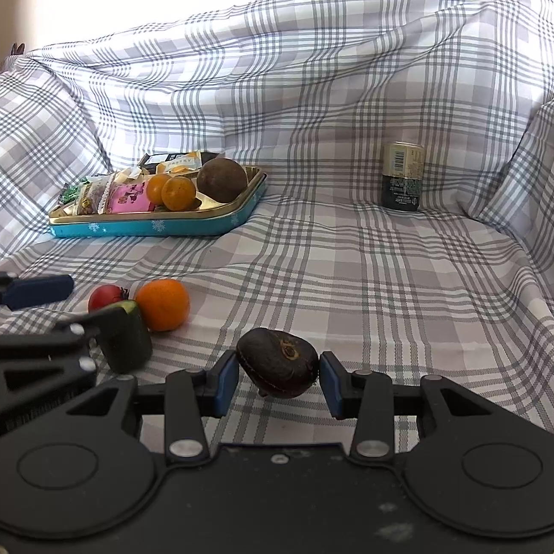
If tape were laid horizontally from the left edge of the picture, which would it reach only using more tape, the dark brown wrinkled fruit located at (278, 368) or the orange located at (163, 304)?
the dark brown wrinkled fruit
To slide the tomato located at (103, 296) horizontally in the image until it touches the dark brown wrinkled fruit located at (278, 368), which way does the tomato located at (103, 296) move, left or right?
right
